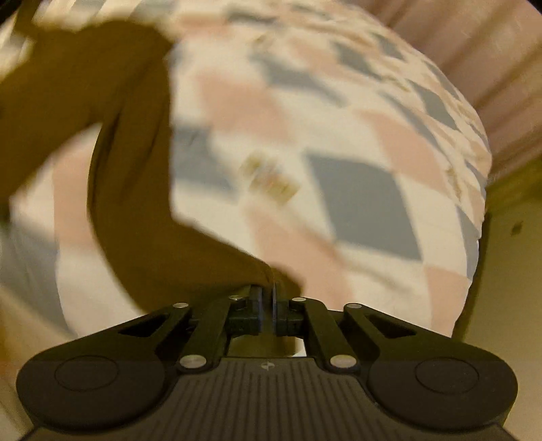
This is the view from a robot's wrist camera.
**Who is nearer to the camera, the spot at pixel (85,222) or the spot at pixel (404,252)?**
Pretty sure it's the spot at pixel (85,222).

**Who is nearer to the camera, the spot at pixel (124,65) or the spot at pixel (98,159)?**
Pretty sure it's the spot at pixel (98,159).

**Who is nearer to the camera, the spot at pixel (414,216) or the spot at pixel (106,187)?**
Pretty sure it's the spot at pixel (106,187).

**So how far away from us is the spot at pixel (482,172) in this picture, in centimeters?**
Its depth is about 50.5 cm.

